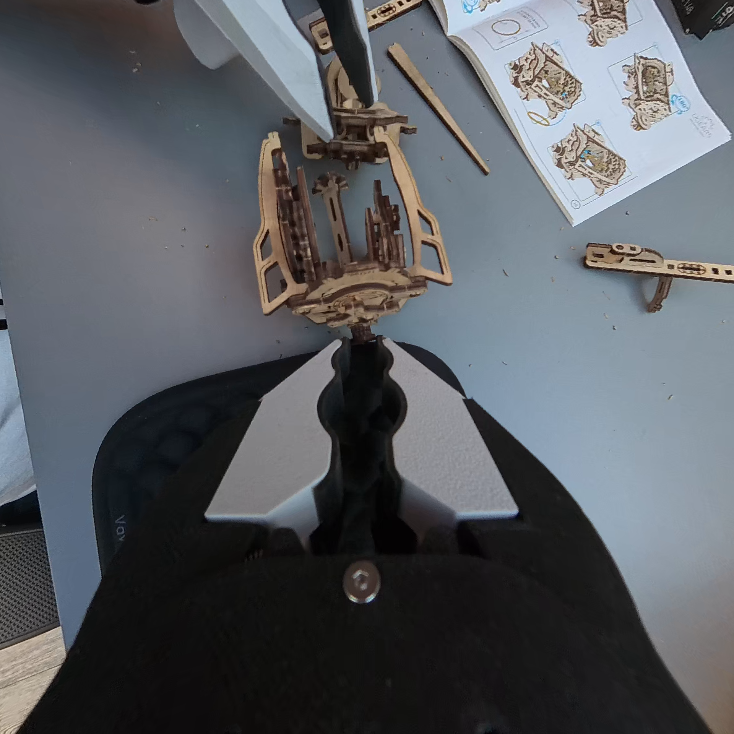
[request] Which one's nearer, the spot at pixel <727, 106> or the spot at pixel <238, 683>?
[reply] The spot at pixel <238, 683>.
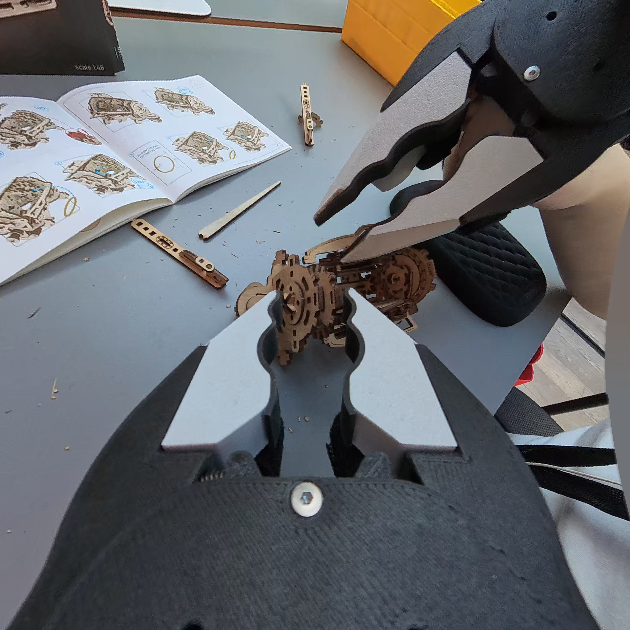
[request] Which one's nearer, the spot at pixel <267, 163> or the spot at pixel <384, 339>?
[reply] The spot at pixel <384, 339>.
